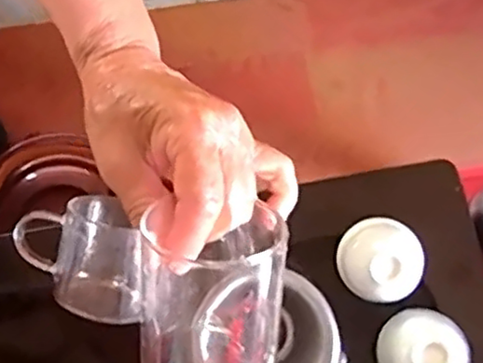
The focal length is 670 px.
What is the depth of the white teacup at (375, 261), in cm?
45.0
